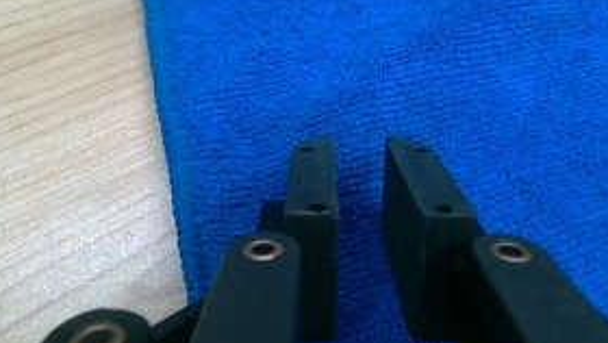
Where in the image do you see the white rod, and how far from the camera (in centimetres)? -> I'd need a view that shows the white rod, and this one doesn't.
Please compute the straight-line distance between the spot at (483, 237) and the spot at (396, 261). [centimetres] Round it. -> The distance from the spot at (483, 237) to the spot at (396, 261) is 2 cm.
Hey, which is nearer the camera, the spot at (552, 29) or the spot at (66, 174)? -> Of the spot at (66, 174) and the spot at (552, 29), the one nearer the lens is the spot at (66, 174).
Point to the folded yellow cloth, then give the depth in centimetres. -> I can't answer that: there isn't a folded yellow cloth in the photo.
